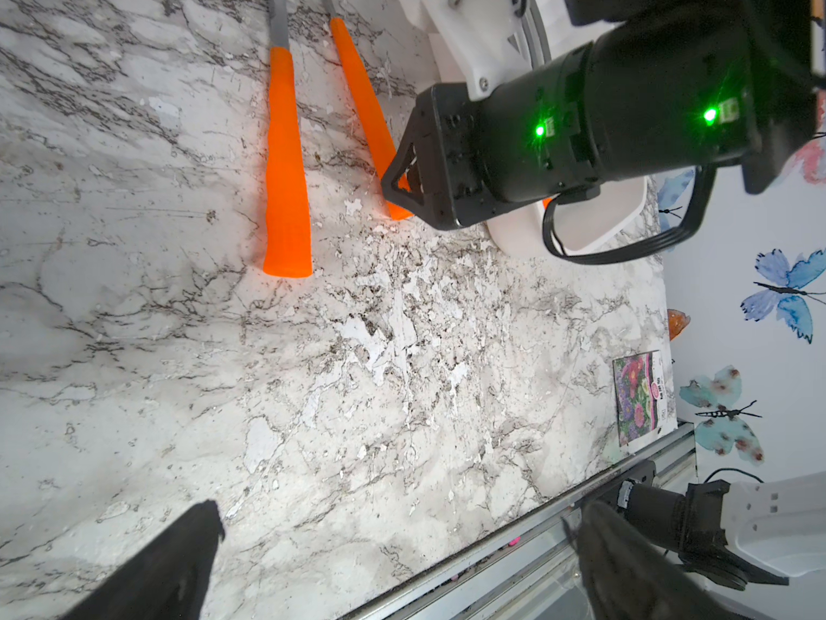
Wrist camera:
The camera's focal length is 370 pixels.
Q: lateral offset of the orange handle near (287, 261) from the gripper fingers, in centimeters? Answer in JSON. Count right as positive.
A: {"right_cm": -6.5}
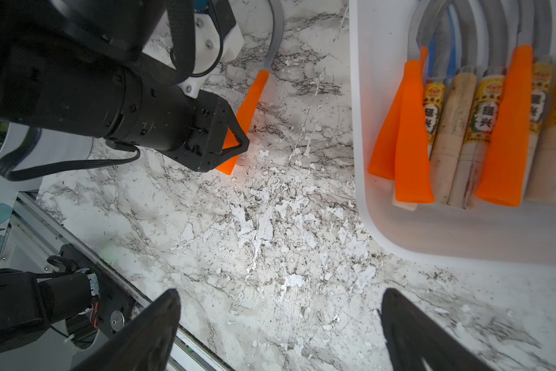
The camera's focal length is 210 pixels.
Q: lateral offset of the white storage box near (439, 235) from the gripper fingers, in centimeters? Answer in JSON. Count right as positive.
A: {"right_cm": 17.3}
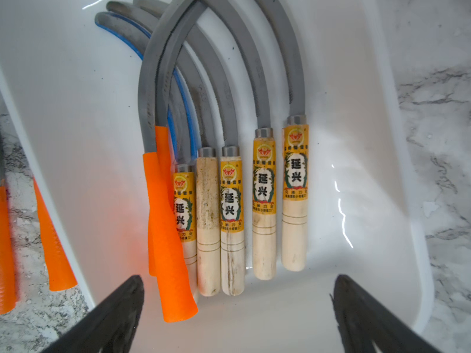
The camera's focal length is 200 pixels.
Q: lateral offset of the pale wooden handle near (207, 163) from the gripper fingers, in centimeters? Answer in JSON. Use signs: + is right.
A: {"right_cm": -2.5}
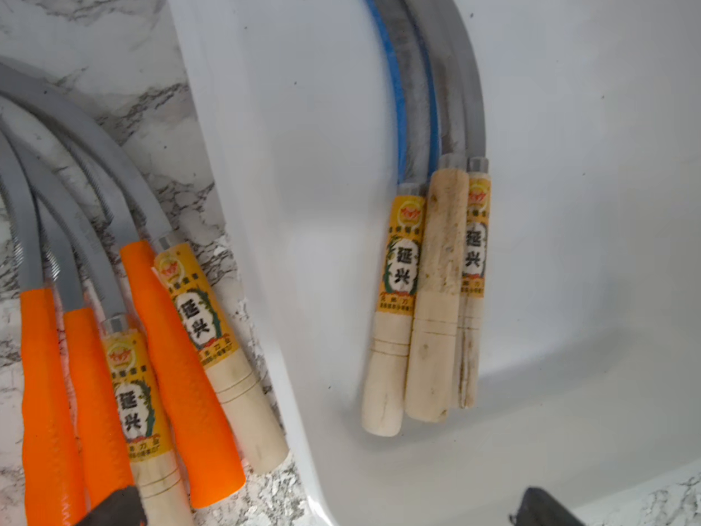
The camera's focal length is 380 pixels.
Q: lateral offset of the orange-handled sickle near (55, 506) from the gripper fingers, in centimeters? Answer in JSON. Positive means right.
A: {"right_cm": -14.5}
